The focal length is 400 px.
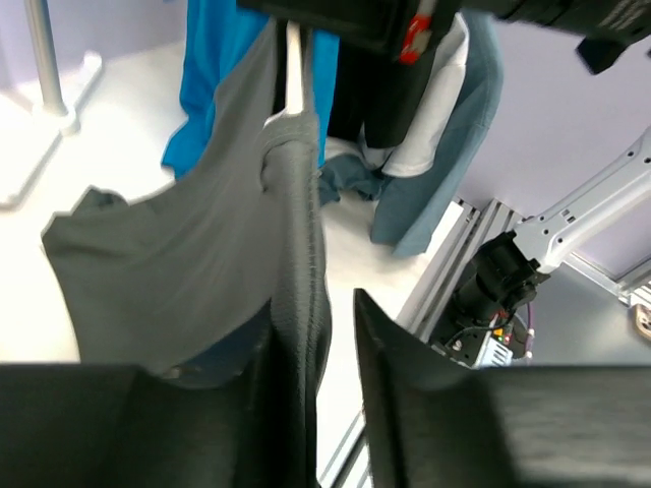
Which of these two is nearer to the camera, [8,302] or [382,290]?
[8,302]

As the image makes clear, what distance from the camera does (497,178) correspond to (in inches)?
31.33

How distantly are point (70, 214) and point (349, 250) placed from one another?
1.264 ft

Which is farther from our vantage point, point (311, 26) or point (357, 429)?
point (357, 429)

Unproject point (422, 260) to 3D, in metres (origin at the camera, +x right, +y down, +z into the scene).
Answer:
(0.157, 0.022, 0.653)

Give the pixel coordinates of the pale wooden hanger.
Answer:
[293,71]

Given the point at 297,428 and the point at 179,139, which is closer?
the point at 297,428

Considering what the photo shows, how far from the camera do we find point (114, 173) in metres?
0.58

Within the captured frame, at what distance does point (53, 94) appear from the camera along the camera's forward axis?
1.836 feet

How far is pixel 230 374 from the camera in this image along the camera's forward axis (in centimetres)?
7.0

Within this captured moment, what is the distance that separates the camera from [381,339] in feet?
0.31

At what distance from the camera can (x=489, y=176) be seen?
0.80 metres

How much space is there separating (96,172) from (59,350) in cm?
27.6

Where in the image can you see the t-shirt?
(184, 245)

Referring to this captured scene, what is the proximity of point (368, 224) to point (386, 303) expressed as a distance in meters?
0.15

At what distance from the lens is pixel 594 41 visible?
0.698 feet

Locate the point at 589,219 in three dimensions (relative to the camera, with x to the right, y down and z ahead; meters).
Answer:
(0.297, -0.032, 0.445)

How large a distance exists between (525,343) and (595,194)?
261 millimetres

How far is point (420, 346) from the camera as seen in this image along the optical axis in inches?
3.59
